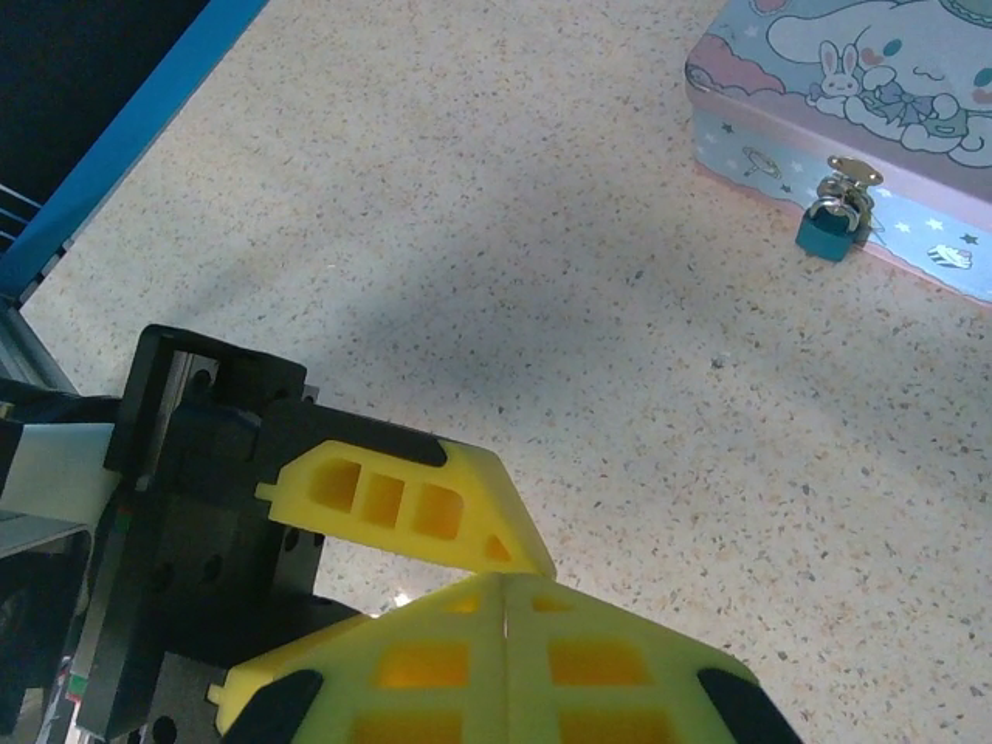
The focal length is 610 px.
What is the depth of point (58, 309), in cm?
47.5
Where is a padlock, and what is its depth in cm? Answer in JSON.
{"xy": [834, 225], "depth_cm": 27.9}
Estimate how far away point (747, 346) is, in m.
0.30
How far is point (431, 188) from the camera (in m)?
0.39
